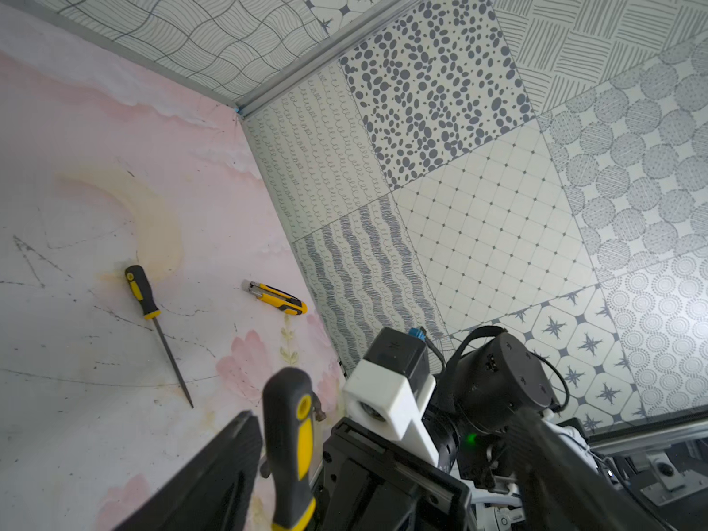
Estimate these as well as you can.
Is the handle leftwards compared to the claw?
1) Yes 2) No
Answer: 1)
